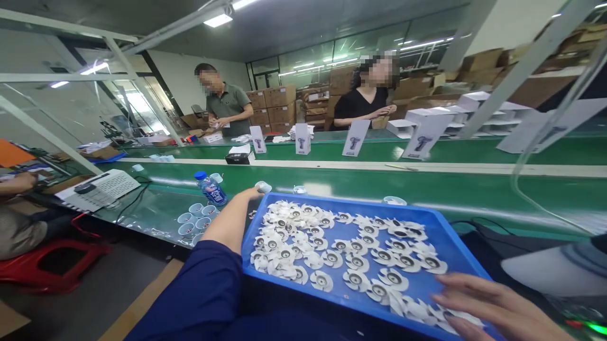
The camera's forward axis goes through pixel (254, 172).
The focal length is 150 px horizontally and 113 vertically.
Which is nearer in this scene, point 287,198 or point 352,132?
point 287,198

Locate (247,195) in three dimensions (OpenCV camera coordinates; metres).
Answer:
(-0.024, 0.108, 0.518)

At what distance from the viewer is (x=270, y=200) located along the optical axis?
1.709 feet

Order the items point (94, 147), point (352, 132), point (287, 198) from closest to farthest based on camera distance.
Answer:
point (287, 198), point (352, 132), point (94, 147)

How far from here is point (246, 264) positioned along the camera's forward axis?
0.397 metres

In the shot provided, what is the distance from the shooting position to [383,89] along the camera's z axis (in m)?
1.202

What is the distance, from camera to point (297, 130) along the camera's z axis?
32.93 inches

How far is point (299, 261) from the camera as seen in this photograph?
0.377m

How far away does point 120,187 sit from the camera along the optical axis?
85.7 centimetres

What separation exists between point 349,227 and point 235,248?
0.340m

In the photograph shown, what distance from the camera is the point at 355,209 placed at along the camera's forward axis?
0.466 m

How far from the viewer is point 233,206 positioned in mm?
420

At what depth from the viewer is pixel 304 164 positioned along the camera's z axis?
2.769ft

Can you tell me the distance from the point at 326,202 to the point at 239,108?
4.243 ft

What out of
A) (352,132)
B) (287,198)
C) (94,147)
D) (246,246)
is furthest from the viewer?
(94,147)

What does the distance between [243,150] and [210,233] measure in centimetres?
68.5

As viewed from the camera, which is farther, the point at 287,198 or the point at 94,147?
the point at 94,147

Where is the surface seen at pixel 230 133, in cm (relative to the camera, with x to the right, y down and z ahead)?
(-25.3, -52.3, 153.6)

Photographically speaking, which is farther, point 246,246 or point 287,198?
point 287,198

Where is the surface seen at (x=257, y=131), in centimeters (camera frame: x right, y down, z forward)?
(1.9, -34.3, 95.2)

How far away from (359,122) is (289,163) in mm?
415

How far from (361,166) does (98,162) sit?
2182mm

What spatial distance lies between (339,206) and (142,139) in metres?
2.251
